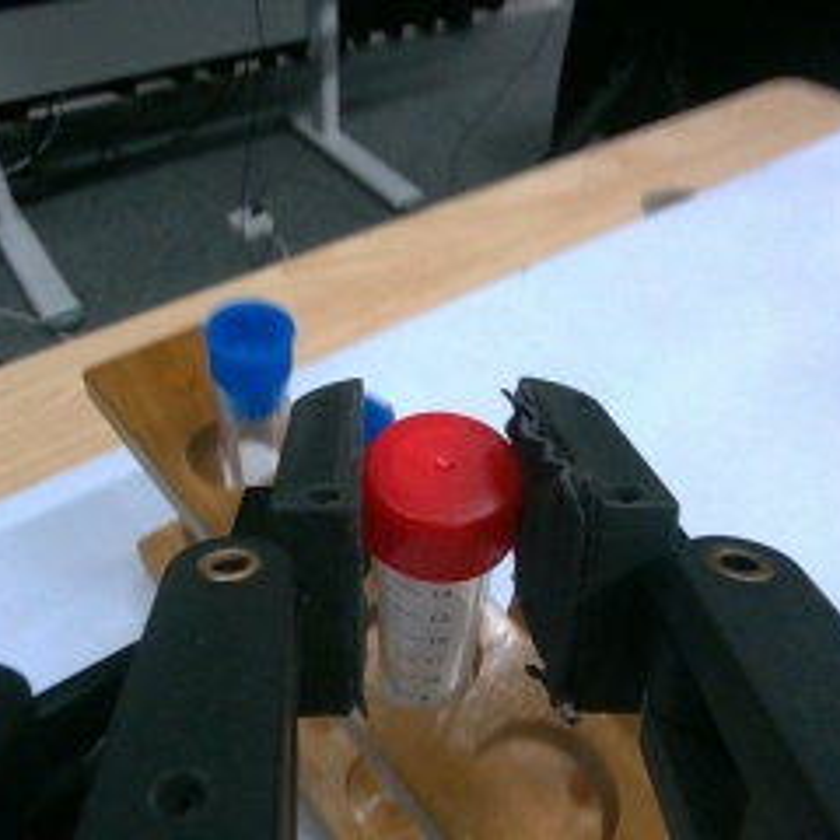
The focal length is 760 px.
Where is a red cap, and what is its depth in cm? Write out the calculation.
Location: (442, 505)
Edges: (442, 414), (442, 582)
Apparent size = 582 - 414 = 168 px
Physical size ~ 2.1 cm
Depth = focal length * physical size / apparent size = 760 * 2.1 / 168 = 9.5 cm
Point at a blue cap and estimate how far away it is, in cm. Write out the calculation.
Location: (250, 327)
Edges: (250, 302), (250, 418)
Apparent size = 418 - 302 = 116 px
Physical size ~ 2.0 cm
Depth = focal length * physical size / apparent size = 760 * 2.0 / 116 = 13.1 cm
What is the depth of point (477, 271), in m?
0.407
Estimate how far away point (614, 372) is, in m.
0.320
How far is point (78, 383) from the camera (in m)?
0.338
